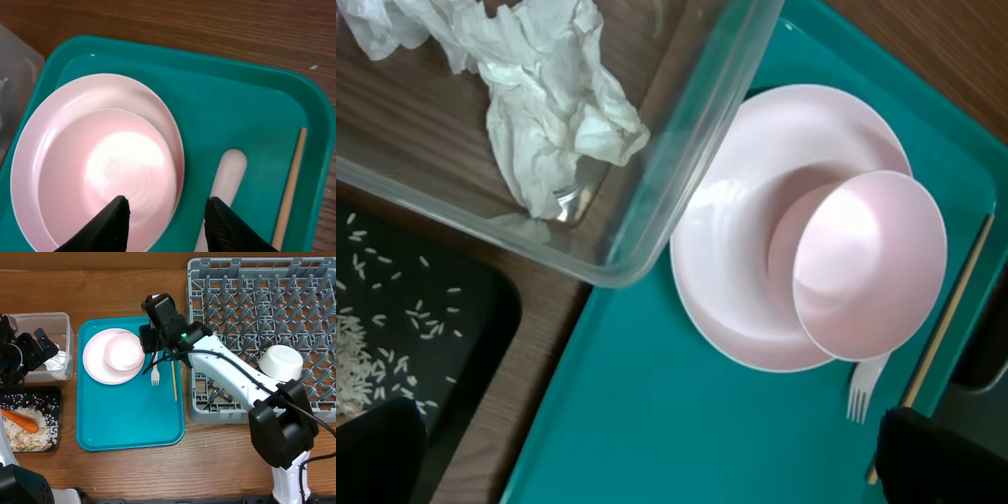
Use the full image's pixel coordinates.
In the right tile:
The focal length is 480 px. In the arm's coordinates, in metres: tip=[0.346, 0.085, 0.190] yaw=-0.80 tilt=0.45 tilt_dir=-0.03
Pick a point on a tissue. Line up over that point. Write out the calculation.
Tissue: at (541, 91)
Where the gripper would land: (540, 263)
Offset right in the picture ≈ 0.001 m
Offset up in the picture ≈ 0.095 m
Picture right, in the arm's axes = (cos(yaw), sin(yaw)) = (cos(-0.80), sin(-0.80)) = (0.697, -0.717)
Picture up, in the arm's axes = (-sin(yaw), cos(yaw)) = (0.717, 0.697)
Move = offset right * picture right + offset up * picture up = 0.001 * (0.697, -0.717) + 0.095 * (0.717, 0.697) = (0.069, 0.065) m
Target = tip + move = (0.346, 0.085) + (0.069, 0.065) = (0.415, 0.150) m
Length of the move = sqrt(0.069^2 + 0.065^2) = 0.095 m
Lined up already (within 0.02 m)? 0.095 >= 0.02, so no
